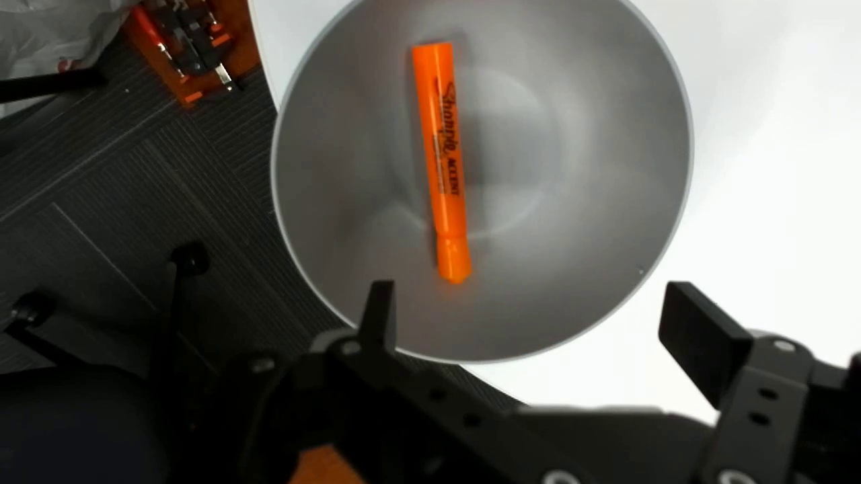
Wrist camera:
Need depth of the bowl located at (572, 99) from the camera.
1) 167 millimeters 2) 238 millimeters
2)
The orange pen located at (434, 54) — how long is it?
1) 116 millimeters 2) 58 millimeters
1)
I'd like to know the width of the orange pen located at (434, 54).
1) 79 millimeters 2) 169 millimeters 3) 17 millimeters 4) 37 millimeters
3)
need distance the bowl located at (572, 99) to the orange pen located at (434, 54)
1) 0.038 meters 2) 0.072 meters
2)
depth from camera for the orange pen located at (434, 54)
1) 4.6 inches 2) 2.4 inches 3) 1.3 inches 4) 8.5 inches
4)
